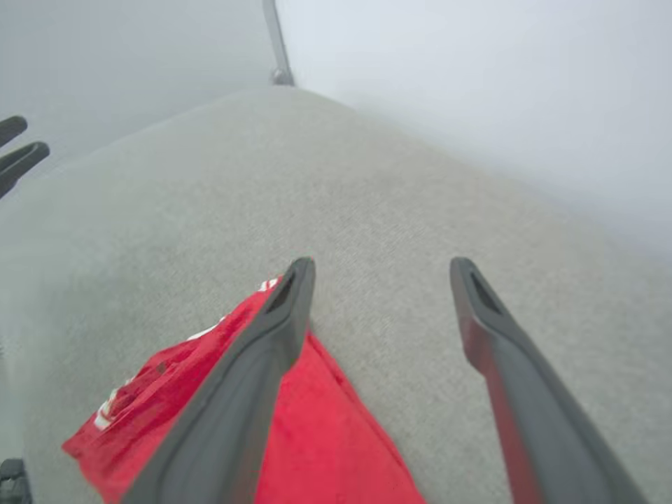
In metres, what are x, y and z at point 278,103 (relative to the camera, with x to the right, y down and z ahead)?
(-0.095, -0.250, 0.585)

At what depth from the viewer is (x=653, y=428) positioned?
0.20m

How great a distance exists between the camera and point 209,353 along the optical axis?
0.24 metres

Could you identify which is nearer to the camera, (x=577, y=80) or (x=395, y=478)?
(x=395, y=478)

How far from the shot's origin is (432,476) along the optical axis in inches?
7.96

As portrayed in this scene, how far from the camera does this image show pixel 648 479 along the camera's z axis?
18.0 centimetres

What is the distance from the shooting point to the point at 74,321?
329mm

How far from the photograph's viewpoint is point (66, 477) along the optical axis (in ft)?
0.81

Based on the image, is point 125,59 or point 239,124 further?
point 125,59

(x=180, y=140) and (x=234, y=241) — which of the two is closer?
(x=234, y=241)

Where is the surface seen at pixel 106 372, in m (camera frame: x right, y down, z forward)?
(-0.180, 0.094, 0.290)

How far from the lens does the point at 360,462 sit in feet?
0.66

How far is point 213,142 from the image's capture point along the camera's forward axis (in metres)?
0.51

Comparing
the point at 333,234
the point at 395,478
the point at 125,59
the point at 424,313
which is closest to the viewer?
the point at 395,478

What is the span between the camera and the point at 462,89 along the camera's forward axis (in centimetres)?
56.8

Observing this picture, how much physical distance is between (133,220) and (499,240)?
0.39 m

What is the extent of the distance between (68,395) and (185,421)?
294mm

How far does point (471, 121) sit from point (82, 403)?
2.080 feet

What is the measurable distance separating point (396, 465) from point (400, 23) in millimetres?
687

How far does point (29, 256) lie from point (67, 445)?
25.4 cm

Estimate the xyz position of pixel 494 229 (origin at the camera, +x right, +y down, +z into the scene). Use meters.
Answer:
(0.162, -0.023, 0.335)

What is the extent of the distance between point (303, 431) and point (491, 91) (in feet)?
1.82

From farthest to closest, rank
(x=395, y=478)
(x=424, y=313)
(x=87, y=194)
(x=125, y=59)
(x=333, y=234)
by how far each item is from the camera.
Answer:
1. (x=125, y=59)
2. (x=87, y=194)
3. (x=333, y=234)
4. (x=424, y=313)
5. (x=395, y=478)
